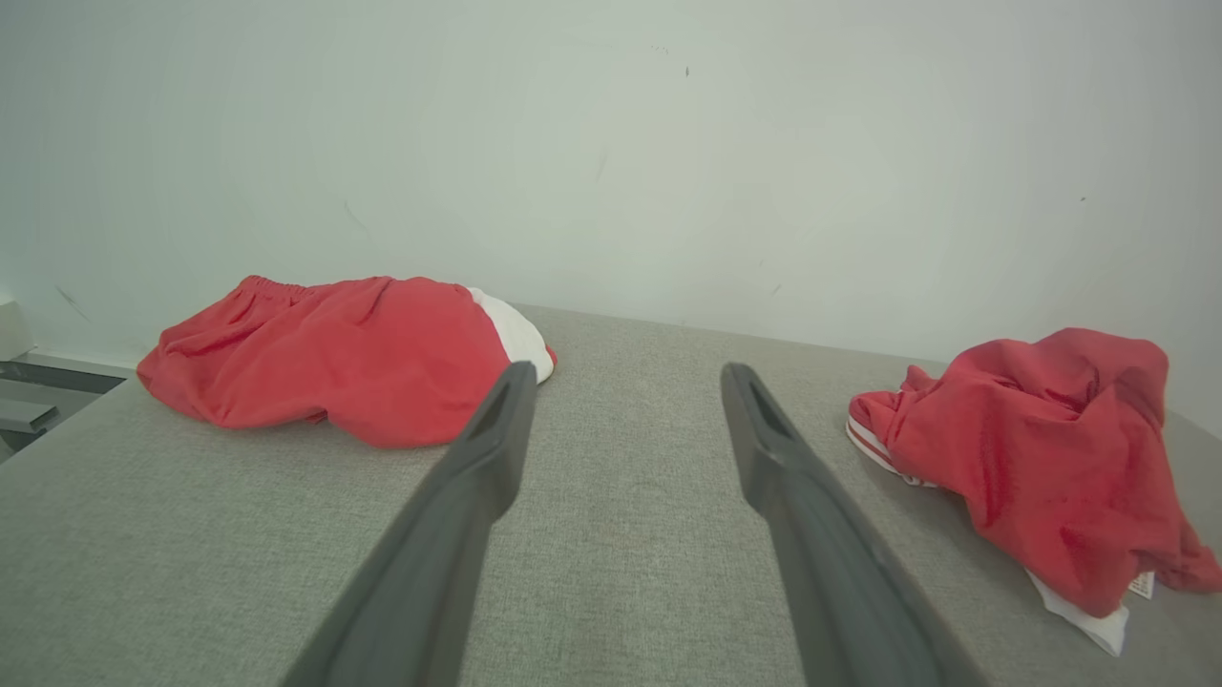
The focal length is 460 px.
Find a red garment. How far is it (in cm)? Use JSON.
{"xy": [1028, 430], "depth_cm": 23.4}
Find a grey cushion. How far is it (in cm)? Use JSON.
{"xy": [188, 530], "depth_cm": 21.2}
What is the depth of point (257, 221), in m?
0.61
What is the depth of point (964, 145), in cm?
57.4
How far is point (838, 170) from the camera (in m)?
0.59
